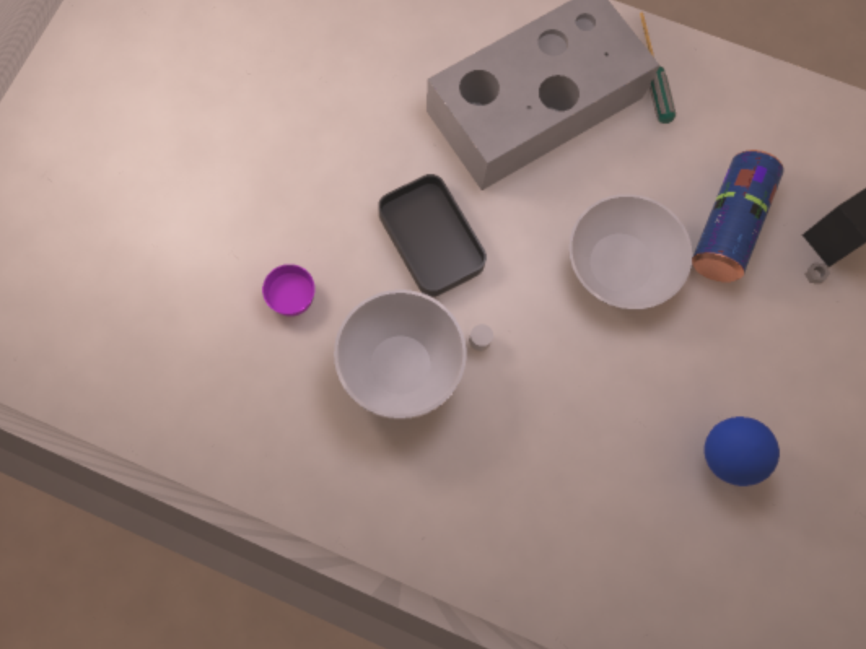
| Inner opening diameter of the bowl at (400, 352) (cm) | 12.1 cm |
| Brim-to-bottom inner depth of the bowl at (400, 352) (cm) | 5.1 cm |
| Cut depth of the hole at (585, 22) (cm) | 0.9 cm |
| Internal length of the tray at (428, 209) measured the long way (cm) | 11.6 cm |
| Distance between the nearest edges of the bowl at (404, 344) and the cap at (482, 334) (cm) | 1.9 cm |
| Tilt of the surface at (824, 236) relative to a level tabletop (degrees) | 90° |
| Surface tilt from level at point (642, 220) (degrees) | 50° |
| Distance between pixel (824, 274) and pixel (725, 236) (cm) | 12.9 cm |
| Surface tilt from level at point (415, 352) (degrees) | 1° |
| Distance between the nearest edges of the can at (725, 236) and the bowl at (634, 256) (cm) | 0.7 cm |
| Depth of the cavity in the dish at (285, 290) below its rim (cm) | 1.6 cm |
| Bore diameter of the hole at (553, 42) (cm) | 3.2 cm |
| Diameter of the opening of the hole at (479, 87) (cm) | 4.2 cm |
